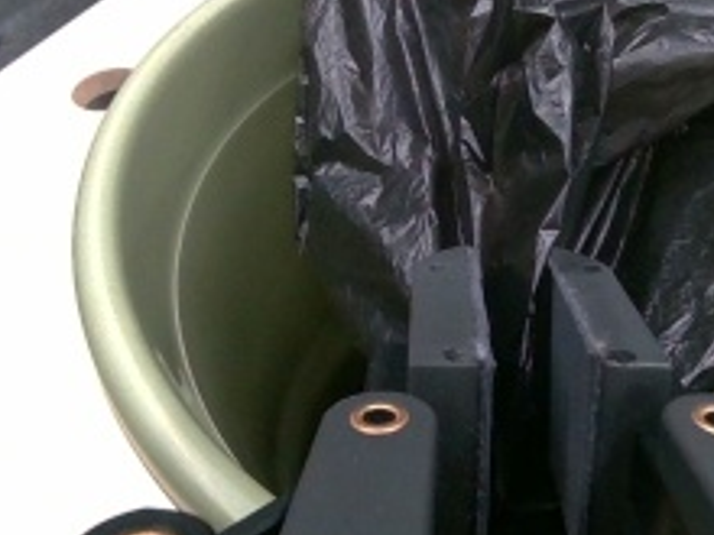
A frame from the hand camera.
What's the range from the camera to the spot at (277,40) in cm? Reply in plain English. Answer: The spot at (277,40) sits 20.8 cm from the camera.
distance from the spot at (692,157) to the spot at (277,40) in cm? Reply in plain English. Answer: The 3D distance between the spot at (692,157) and the spot at (277,40) comes to 12.2 cm.
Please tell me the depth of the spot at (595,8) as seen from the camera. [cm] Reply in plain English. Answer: The picture puts the spot at (595,8) at a depth of 14.9 cm.
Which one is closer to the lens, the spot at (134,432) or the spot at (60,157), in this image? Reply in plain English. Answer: Between the spot at (134,432) and the spot at (60,157), the one closer to the camera is the spot at (134,432).
